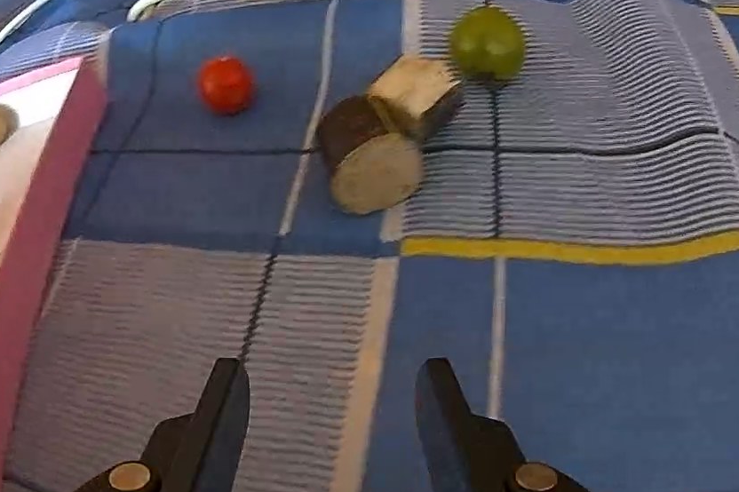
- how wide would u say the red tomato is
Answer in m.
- 0.027 meters
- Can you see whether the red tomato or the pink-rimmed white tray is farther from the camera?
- the red tomato
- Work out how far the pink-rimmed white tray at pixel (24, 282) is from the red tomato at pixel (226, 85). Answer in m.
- 0.122 meters
